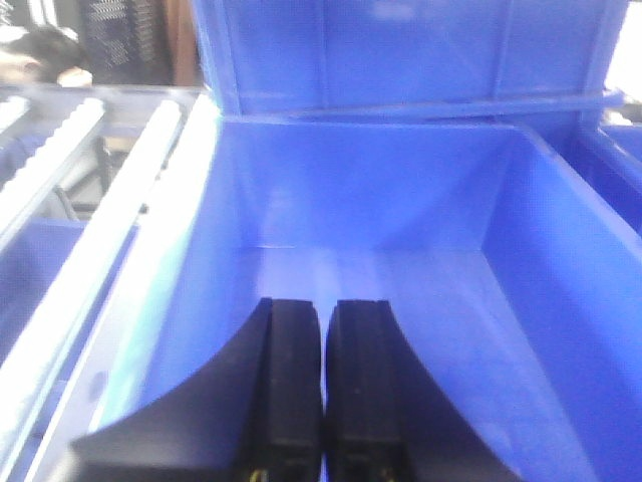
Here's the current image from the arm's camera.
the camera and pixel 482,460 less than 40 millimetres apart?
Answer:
No
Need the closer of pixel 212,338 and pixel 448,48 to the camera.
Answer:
Pixel 212,338
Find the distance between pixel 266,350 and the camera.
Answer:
95 millimetres
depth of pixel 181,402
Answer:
77 millimetres
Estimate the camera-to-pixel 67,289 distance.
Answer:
571 millimetres
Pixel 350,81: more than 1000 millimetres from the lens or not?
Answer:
No
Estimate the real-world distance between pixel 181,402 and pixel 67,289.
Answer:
558 millimetres
